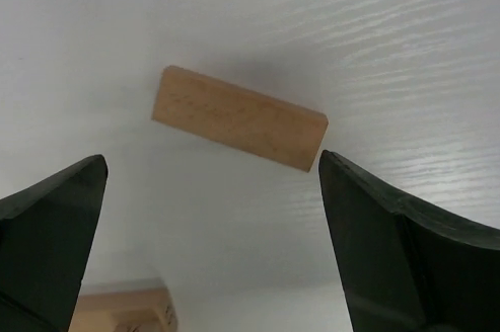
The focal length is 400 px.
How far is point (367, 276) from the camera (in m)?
0.100
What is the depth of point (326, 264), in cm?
19.9
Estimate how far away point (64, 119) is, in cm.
20.0
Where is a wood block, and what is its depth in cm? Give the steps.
Location: (227, 113)
Opposite edges: (158, 91), (320, 144)
Size in pixels = √((320 − 158)² + (144 − 91)²) = 170 px
True size ≈ 7.3 cm
Depth = focal length × true size / size in pixels = 400 × 7.3 / 170 = 17.2 cm
